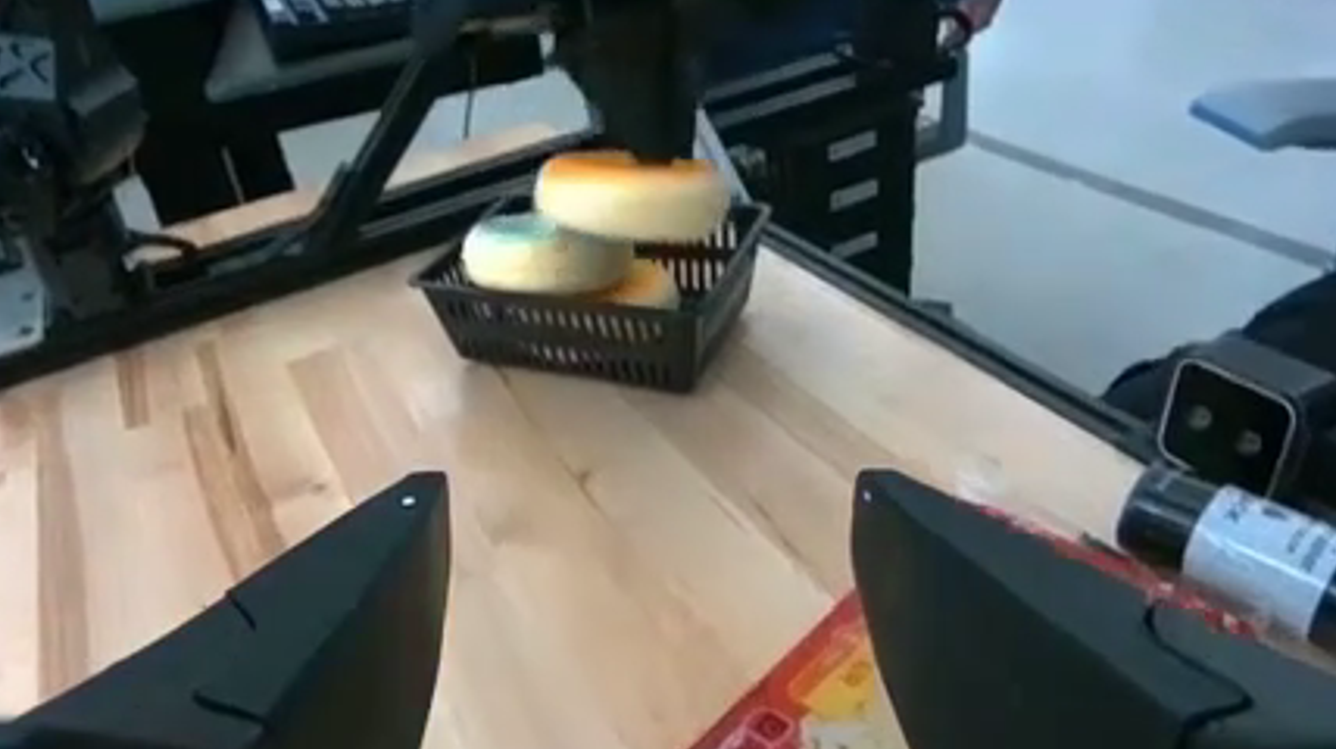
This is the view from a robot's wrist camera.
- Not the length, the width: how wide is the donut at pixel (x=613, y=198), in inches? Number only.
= 1.3
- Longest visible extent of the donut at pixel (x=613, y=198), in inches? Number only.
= 3.0
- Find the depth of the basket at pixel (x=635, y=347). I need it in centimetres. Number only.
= 46.4
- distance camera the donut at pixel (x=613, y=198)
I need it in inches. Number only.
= 16.1
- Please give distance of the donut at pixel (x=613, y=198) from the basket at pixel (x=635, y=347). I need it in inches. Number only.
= 3.3
